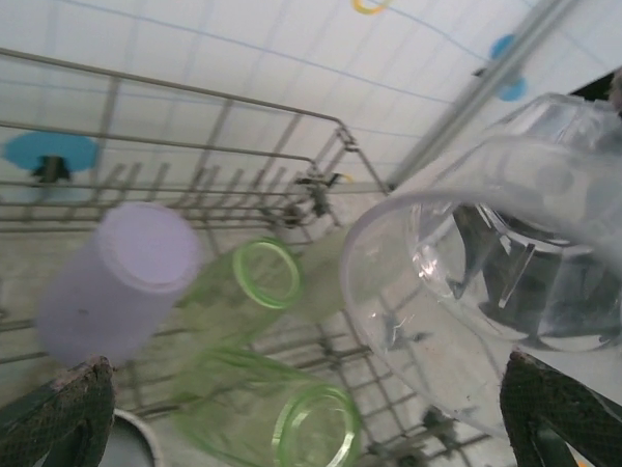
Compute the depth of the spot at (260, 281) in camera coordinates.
32.5 cm

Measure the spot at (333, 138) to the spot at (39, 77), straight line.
39.4 cm

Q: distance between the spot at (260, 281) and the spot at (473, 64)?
56.7 cm

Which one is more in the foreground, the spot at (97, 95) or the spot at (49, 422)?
the spot at (49, 422)

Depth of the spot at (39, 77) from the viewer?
35.8 cm

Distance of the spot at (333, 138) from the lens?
63.7 cm

